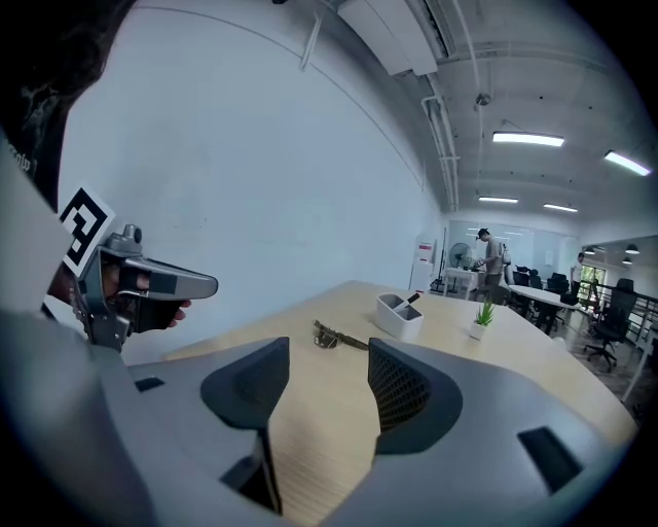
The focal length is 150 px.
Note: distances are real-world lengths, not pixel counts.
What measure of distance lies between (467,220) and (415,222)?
304.3 centimetres

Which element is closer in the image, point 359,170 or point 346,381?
point 346,381

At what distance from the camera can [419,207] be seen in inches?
95.65

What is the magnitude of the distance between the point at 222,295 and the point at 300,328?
1.194ft

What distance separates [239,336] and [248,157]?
64.5 cm

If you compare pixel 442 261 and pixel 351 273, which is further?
pixel 442 261

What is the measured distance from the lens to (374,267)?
1377mm

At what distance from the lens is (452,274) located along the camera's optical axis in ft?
8.89

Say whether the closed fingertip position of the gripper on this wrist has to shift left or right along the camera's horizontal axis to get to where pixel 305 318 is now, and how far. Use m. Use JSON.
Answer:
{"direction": "left", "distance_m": 0.064}

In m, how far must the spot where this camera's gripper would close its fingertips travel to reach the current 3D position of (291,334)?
0.31

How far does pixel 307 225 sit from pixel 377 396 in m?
0.77

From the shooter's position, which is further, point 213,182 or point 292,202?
point 292,202

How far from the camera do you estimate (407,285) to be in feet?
7.68

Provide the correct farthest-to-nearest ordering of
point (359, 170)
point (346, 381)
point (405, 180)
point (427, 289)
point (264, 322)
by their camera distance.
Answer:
1. point (427, 289)
2. point (405, 180)
3. point (359, 170)
4. point (264, 322)
5. point (346, 381)

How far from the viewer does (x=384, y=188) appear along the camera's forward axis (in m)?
1.36

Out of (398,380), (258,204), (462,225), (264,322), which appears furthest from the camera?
(462,225)

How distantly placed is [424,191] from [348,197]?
2510 millimetres

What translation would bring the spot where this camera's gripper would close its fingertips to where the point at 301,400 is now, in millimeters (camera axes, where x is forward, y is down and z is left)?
(81, 159, 34)

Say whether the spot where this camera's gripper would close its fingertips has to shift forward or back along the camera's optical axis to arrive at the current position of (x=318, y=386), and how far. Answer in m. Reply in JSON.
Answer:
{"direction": "forward", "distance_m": 0.114}

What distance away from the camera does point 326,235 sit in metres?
0.89

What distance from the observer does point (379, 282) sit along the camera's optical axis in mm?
1508

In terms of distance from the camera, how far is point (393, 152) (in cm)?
148.0

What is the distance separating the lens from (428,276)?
7.524 ft

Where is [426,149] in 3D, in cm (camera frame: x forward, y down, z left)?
(259.8, -242.8, -211.7)

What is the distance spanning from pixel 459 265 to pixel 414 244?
2.54 metres

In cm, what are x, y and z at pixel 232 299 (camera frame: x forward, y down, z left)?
(56.0, 15.0, 38.6)

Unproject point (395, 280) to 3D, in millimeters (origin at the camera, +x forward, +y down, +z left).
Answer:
(1846, 234, -837)
